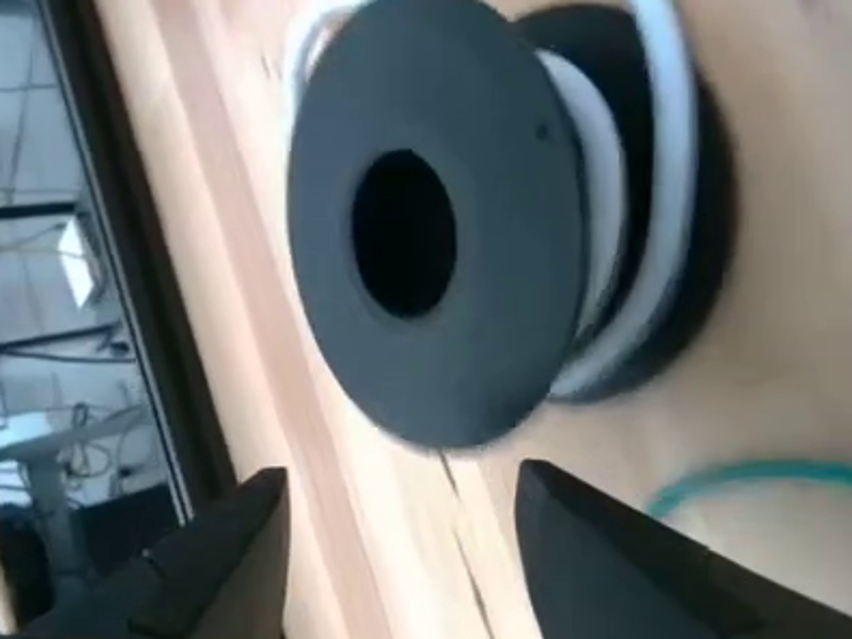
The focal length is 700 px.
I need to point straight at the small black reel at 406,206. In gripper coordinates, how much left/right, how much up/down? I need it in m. The alignment correction needed for the small black reel at 406,206 in the gripper's own frame is 0.001 m to the left and 0.042 m up.
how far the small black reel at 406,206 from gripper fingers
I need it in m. From the fingertips, the distance to the small black reel at 406,206 comes to 0.046 m.
